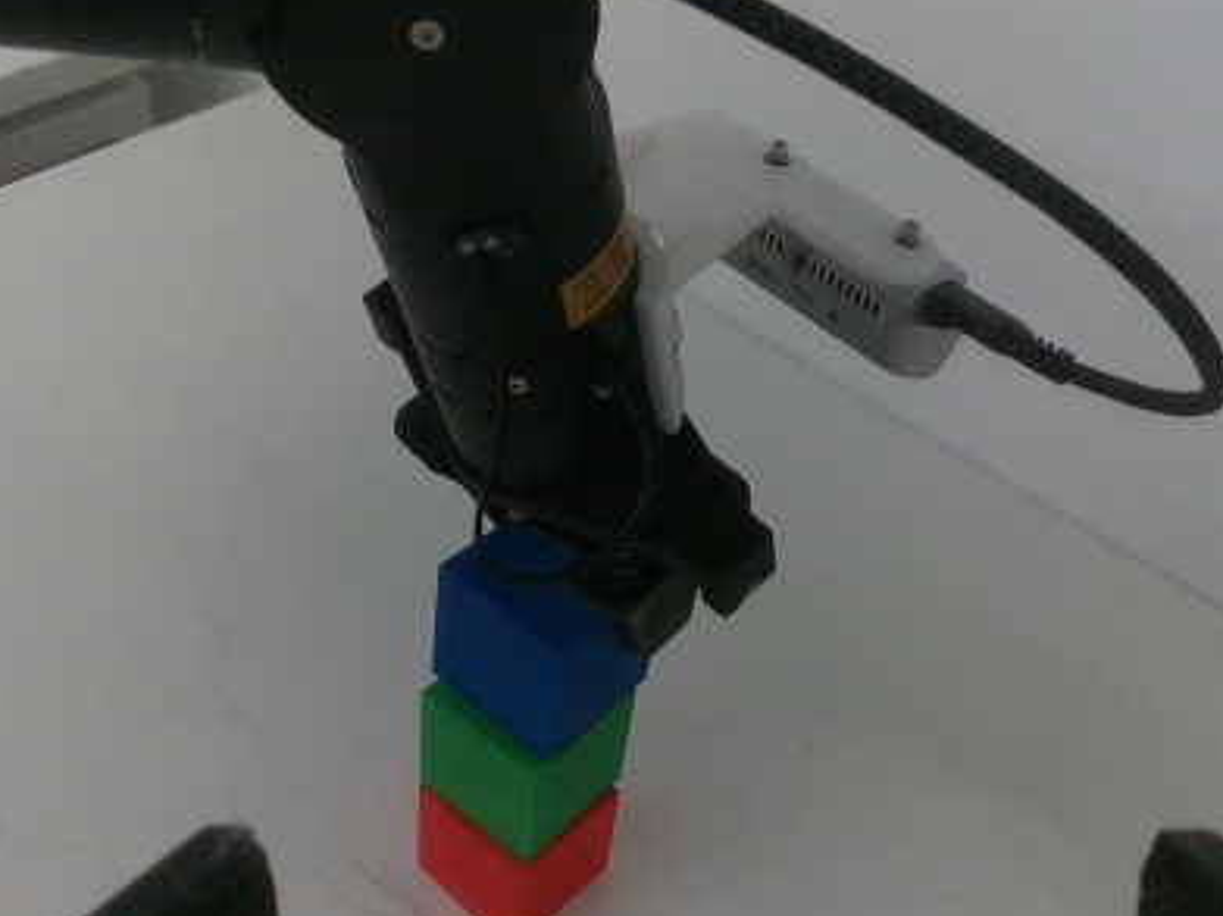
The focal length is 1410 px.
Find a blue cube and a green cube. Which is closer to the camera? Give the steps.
Blue cube: pixel (536, 658), depth ≈ 39.9 cm
Green cube: pixel (523, 795), depth ≈ 44.4 cm
Comparison: 39.9 < 44.4
Closer: blue cube
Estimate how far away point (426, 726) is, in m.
0.457
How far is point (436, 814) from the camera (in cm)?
48.9
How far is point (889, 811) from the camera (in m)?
0.582
